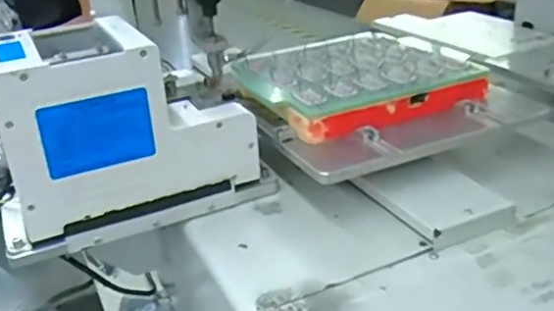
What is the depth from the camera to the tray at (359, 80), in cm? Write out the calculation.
Opposite edges: (232, 63), (487, 92)
True span across the line of sight ≈ 25.9 cm
Apparent span = √((487 − 232)² + (92 − 63)²) = 257 px
Focal length ≈ 580 px
Depth = focal length × true span / apparent span = 580 × 25.9 / 257 = 58.5 cm
